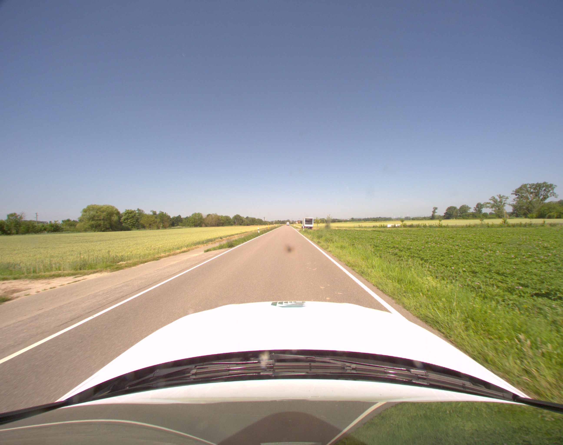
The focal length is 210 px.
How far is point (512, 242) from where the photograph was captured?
1524cm

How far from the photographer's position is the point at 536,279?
17.7 ft

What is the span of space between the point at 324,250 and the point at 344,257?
2838 millimetres

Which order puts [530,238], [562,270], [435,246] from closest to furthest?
[562,270] < [435,246] < [530,238]

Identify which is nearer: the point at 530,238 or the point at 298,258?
the point at 298,258

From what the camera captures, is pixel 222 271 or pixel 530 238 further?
pixel 530 238

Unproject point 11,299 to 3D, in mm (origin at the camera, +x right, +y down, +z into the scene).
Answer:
(-7805, 2192, 6011)

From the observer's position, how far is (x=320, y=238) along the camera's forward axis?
17.3 m

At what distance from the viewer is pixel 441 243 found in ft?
49.0

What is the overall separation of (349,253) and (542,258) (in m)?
7.60

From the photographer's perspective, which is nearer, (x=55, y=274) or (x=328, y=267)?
(x=328, y=267)

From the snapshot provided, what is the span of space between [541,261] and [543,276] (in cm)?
362

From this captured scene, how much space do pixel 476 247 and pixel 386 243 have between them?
4.84 meters

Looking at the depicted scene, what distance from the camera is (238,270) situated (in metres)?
6.92

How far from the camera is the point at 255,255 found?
10.1 m

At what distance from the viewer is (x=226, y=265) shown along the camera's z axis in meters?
8.01

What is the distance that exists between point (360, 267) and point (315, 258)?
2525 millimetres

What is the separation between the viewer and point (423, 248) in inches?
462

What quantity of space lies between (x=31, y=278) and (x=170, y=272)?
692 cm

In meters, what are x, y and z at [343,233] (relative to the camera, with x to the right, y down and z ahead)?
(7.55, 1.57, 27.62)

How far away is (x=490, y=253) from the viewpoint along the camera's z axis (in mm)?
9186

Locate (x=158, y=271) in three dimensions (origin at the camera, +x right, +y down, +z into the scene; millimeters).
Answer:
(-4924, 1932, 8177)

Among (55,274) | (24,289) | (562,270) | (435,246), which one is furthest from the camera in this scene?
(435,246)
